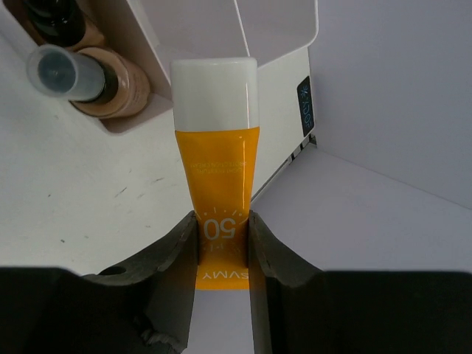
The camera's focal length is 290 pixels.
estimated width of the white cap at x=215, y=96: 0.03 meters
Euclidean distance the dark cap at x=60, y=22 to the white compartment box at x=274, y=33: 0.14 meters
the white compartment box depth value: 0.21 meters
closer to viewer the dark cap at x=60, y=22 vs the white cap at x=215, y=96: the white cap
